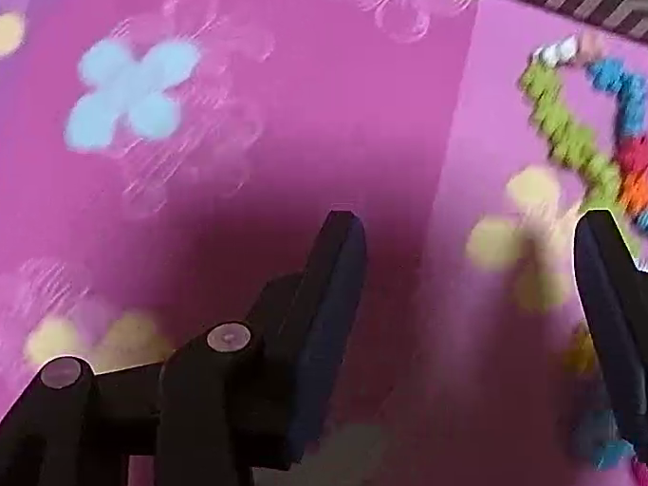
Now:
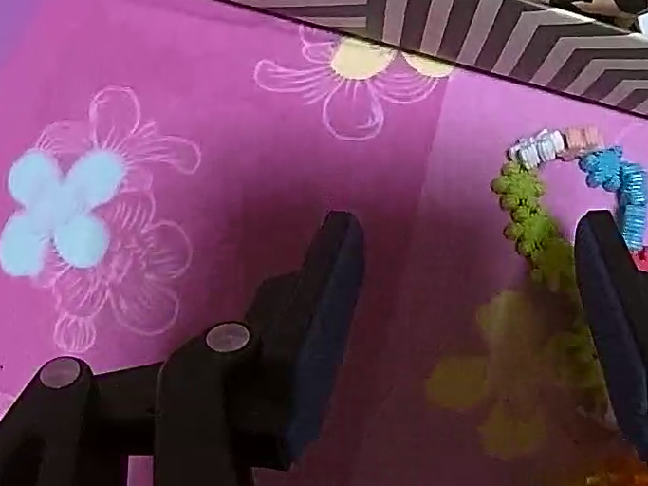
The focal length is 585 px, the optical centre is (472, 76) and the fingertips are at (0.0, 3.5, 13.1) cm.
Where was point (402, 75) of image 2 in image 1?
out of view
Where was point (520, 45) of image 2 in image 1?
out of view
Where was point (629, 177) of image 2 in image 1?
[628, 82]
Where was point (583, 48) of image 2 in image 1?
out of view
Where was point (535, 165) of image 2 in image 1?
[554, 64]
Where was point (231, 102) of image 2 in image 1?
[299, 3]
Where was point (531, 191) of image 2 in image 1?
[551, 85]
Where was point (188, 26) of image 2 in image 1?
out of view
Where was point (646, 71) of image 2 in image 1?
out of view
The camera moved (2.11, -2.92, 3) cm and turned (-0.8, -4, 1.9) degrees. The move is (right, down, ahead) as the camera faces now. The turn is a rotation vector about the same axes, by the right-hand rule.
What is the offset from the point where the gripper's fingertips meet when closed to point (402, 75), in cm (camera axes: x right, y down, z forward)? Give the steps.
Match in image 1: out of view, so can't triangulate
Depth ~ 15.6 cm
Right of the camera = (x - centre x) * depth / focal length = (402 - 472) * 15.6 / 585 = -1.9 cm
Down from the camera = (y - centre y) * depth / focal length = (75 - 76) * 15.6 / 585 = 0.0 cm
From the fingertips = (right, down, depth) - fingertips = (-1.9, 0.0, 15.6) - (0.0, 3.5, 13.1) = (-1.9, -3.5, 2.5) cm
If I closed now, would that point be between the fingertips? no
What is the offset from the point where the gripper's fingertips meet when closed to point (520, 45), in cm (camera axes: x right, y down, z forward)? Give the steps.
Match in image 1: out of view, so can't triangulate
Depth ~ 14.1 cm
Right of the camera = (x - centre x) * depth / focal length = (520 - 472) * 14.1 / 585 = 1.2 cm
Down from the camera = (y - centre y) * depth / focal length = (45 - 76) * 14.1 / 585 = -0.7 cm
From the fingertips = (right, down, depth) - fingertips = (1.2, -0.7, 14.1) - (0.0, 3.5, 13.1) = (1.2, -4.2, 1.0) cm
If I closed now, would that point be between the fingertips? no
